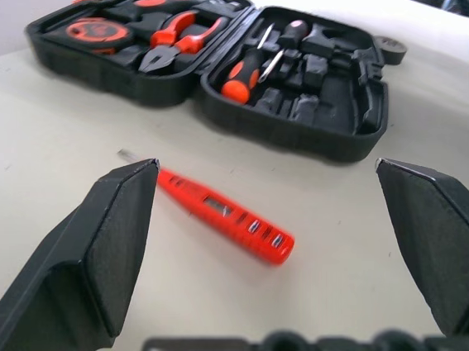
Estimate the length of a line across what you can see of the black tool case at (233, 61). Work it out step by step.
Physical size ≈ 28.6 cm
Edges: (59, 10), (387, 107)
Apparent size = √((387 - 59)² + (107 - 10)²) = 342 px
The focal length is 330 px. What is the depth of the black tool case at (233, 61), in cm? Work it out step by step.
Distance from the camera = focal length × physical size / apparent size = 330 × 28.6 / 342 = 27.6 cm
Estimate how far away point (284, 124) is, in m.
0.221
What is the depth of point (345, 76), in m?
0.332
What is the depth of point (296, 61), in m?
0.310
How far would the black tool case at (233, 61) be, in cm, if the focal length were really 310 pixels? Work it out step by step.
Distance from the camera = focal length × physical size / apparent size = 310 × 28.6 / 342 = 25.9 cm
